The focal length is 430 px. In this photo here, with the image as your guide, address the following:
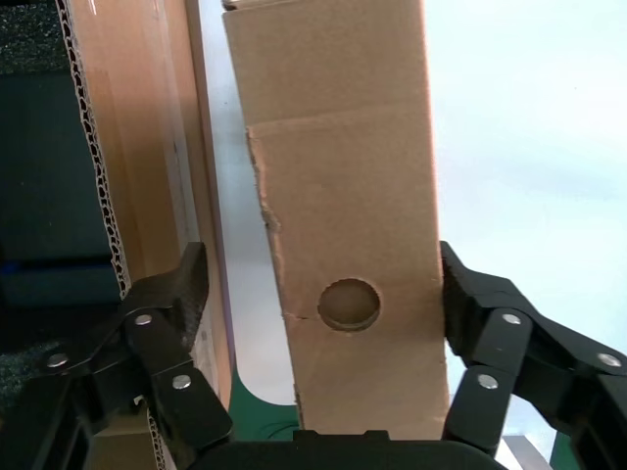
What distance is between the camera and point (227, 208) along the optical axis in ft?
1.185

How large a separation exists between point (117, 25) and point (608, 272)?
0.457m

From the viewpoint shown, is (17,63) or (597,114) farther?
(597,114)

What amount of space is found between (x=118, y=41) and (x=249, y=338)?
30.7cm

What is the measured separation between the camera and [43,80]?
0.380 meters

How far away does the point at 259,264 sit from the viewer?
15.22 inches

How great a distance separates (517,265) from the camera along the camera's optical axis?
0.412 meters

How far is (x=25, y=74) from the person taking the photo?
0.270 meters

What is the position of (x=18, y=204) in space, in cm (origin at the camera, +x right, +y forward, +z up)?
(-30.1, 41.2, 3.2)

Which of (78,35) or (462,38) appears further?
(462,38)

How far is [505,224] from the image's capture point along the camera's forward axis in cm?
39.2

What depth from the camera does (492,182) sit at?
374 millimetres

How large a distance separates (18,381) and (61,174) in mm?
197

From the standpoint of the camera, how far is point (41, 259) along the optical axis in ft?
1.413

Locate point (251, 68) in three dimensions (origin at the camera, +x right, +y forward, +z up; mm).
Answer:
(-18, 120, 47)

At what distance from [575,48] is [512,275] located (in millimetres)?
197

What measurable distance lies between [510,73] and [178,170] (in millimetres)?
261

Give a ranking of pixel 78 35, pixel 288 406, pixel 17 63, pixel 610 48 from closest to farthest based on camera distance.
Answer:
pixel 78 35, pixel 17 63, pixel 610 48, pixel 288 406

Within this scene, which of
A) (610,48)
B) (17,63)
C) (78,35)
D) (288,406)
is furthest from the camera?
(288,406)

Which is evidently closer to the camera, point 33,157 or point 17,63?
point 17,63

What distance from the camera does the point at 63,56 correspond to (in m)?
0.267

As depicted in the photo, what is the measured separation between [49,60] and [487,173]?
341mm

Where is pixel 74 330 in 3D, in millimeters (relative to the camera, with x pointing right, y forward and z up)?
(-218, 372, -87)
